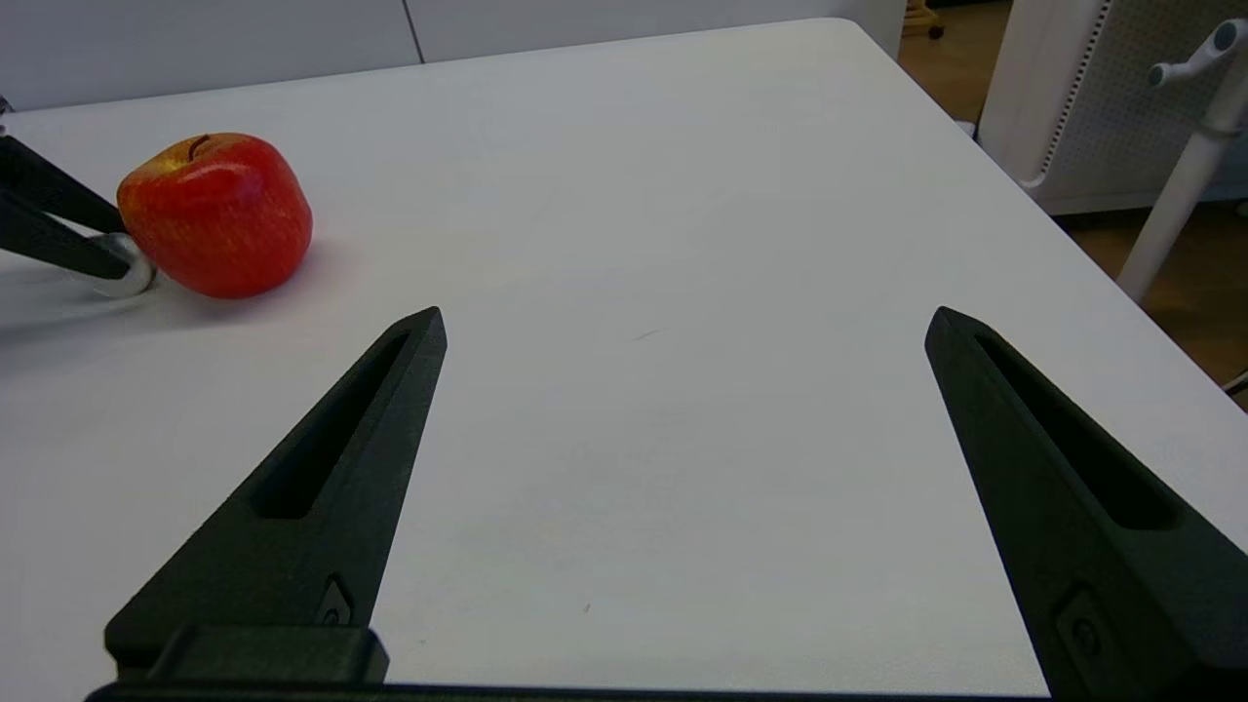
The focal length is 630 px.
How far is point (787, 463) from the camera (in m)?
0.266
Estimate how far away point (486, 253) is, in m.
0.384
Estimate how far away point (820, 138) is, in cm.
44.2
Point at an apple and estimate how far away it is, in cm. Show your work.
Position in the image: (210, 201)
Edge pixels: (153, 262), (291, 170)
Size in pixels = sqrt((291 - 153)**2 + (262 - 170)**2) = 166 px
Physical size ~ 8.7 cm
Distance from the camera = focal length * physical size / size in pixels = 630 * 8.7 / 166 = 33.0 cm
